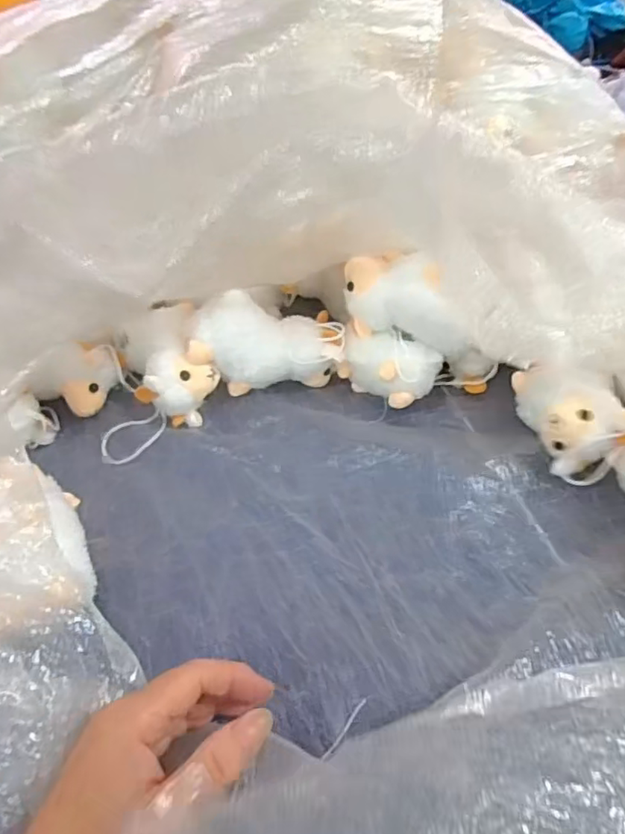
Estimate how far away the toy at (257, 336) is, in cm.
48.9
